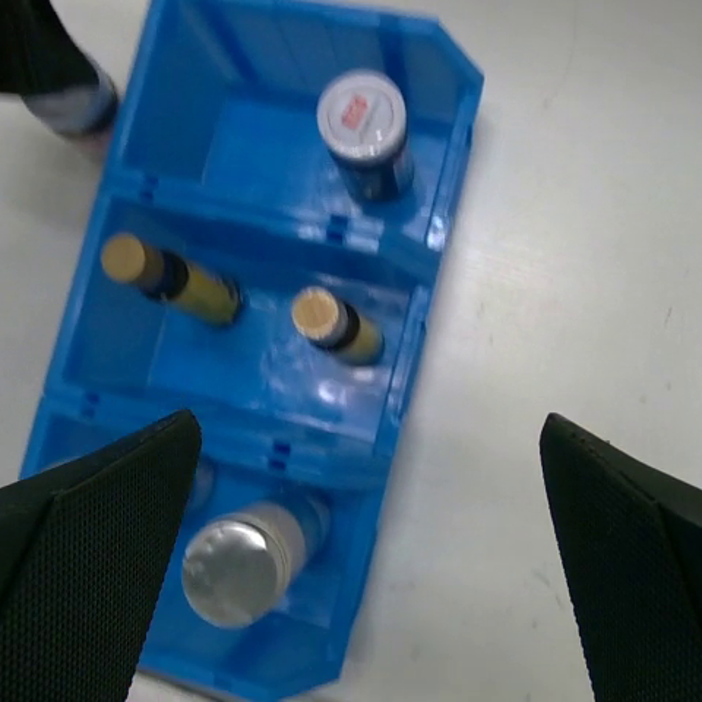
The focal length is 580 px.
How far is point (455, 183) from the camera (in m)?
0.430
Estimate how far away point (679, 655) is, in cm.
7.7
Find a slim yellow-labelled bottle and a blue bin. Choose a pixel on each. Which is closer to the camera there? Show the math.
Slim yellow-labelled bottle: pixel (168, 278), depth ~ 37.0 cm
Blue bin: pixel (221, 174), depth ~ 49.9 cm
Comparison: 37.0 < 49.9
Closer to the camera: slim yellow-labelled bottle
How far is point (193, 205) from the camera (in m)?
0.383
